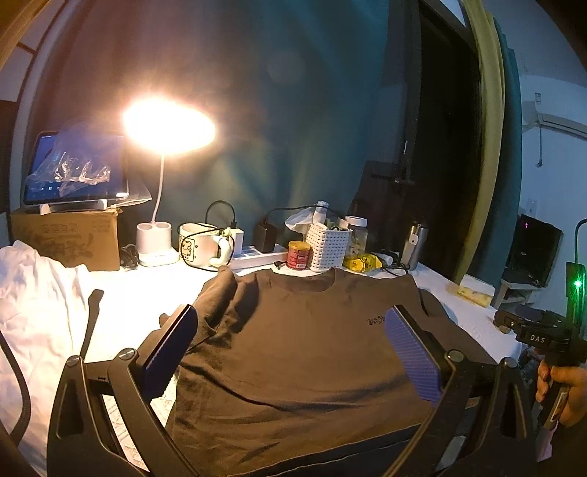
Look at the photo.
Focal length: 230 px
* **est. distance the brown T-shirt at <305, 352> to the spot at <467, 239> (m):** 0.980
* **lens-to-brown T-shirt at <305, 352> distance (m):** 0.294
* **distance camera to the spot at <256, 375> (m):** 0.239
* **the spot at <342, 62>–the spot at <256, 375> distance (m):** 0.630
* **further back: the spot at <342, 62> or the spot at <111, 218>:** spot at <342, 62>
